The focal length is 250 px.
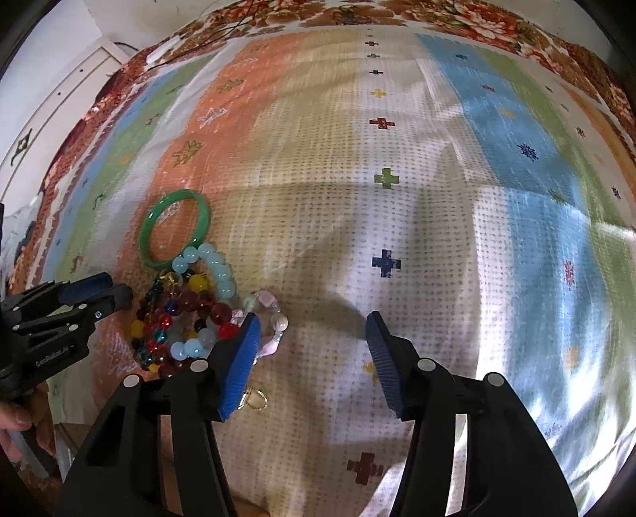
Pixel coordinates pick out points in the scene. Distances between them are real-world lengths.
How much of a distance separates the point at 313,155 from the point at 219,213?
0.268 feet

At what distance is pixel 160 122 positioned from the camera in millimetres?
259

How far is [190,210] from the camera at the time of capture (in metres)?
0.179

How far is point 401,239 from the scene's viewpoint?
13.4 centimetres

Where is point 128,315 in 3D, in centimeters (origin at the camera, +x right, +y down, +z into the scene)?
(-15.4, 4.5, 15.2)

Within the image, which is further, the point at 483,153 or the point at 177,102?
the point at 177,102

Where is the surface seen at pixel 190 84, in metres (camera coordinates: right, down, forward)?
(-0.215, -0.298, 0.291)

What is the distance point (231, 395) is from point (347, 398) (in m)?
0.065

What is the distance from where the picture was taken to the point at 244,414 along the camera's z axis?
4.51 inches

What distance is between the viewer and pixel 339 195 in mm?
152

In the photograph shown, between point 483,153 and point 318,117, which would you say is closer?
point 483,153

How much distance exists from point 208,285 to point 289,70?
275 millimetres

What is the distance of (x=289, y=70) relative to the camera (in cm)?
23.9

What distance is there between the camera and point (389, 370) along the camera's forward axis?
7.4cm

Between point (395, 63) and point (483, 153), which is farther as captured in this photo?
point (395, 63)

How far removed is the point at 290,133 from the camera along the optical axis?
18.5cm

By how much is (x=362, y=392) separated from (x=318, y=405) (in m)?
0.024

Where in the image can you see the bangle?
(175,227)
